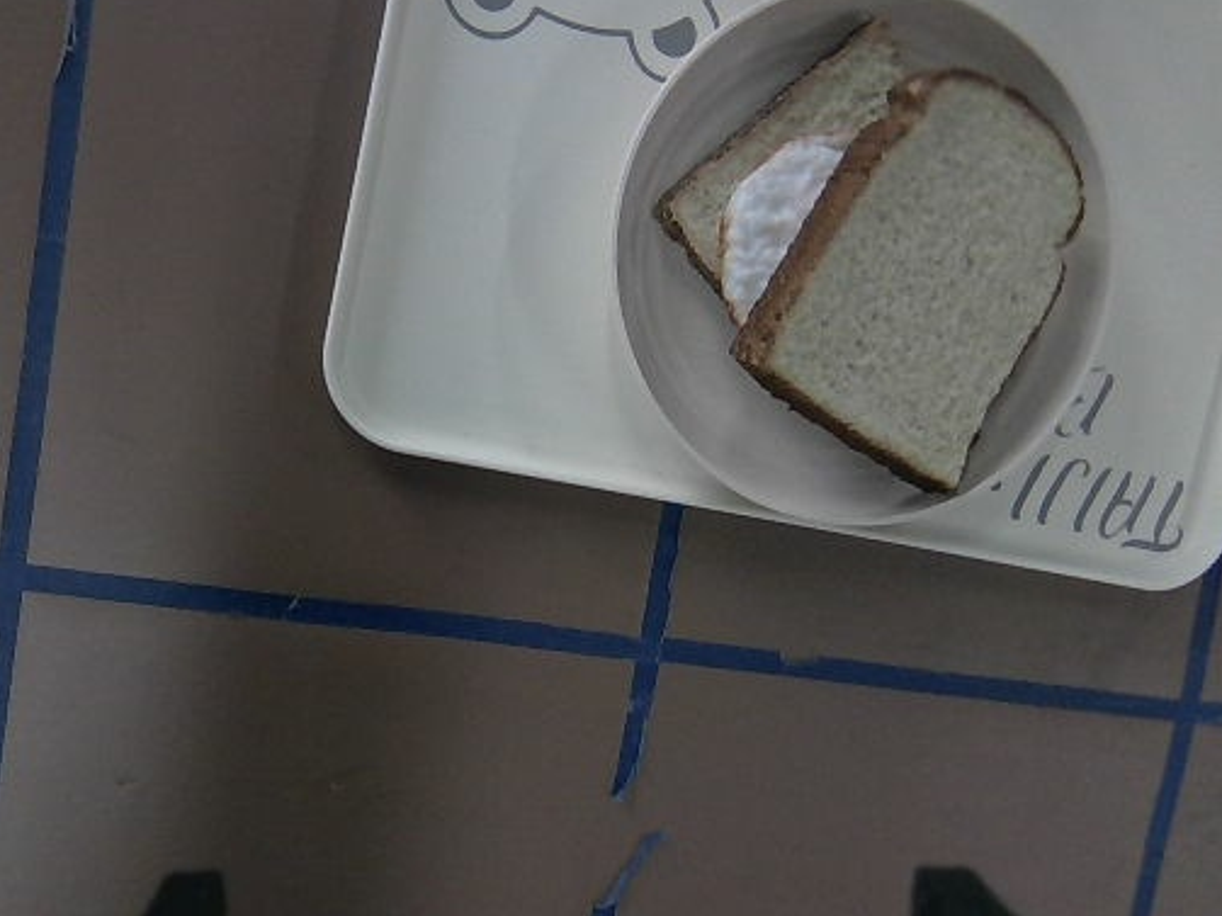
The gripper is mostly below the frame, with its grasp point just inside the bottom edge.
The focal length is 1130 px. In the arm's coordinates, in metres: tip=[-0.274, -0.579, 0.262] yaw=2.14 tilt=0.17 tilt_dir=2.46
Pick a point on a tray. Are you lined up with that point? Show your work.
Tray: at (538, 27)
Going straight down, the gripper lands at: (392, 609)
Gap right in the image ≈ 0.058 m
Gap up in the image ≈ 0.213 m
Image right, in the arm's axes = (cos(yaw), sin(yaw)) = (cos(2.14), sin(2.14)) = (-0.539, 0.842)
Image up, in the arm's axes = (-sin(yaw), cos(yaw)) = (-0.842, -0.539)
Move = gap right * image right + gap up * image up = 0.058 * (-0.539, 0.842) + 0.213 * (-0.842, -0.539) = (-0.211, -0.066) m
New position = tip + move = (-0.274, -0.579) + (-0.211, -0.066) = (-0.485, -0.645) m
Length of the move = sqrt((-0.211)^2 + (-0.066)^2) = 0.221 m
Lined up (within 0.02 m)? 0.221 >= 0.02, so no
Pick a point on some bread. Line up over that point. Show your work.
Bread: at (909, 295)
Going straight down, the gripper lands at: (392, 609)
Gap right in the image ≈ 0.180 m
Gap up in the image ≈ 0.110 m
Image right, in the arm's axes = (cos(yaw), sin(yaw)) = (cos(2.14), sin(2.14)) = (-0.539, 0.842)
Image up, in the arm's axes = (-sin(yaw), cos(yaw)) = (-0.842, -0.539)
Move = gap right * image right + gap up * image up = 0.180 * (-0.539, 0.842) + 0.110 * (-0.842, -0.539) = (-0.190, 0.092) m
New position = tip + move = (-0.274, -0.579) + (-0.190, 0.092) = (-0.464, -0.487) m
Length of the move = sqrt((-0.190)^2 + 0.092^2) = 0.211 m
Already lined up (within 0.02 m)? 0.211 >= 0.02, so no
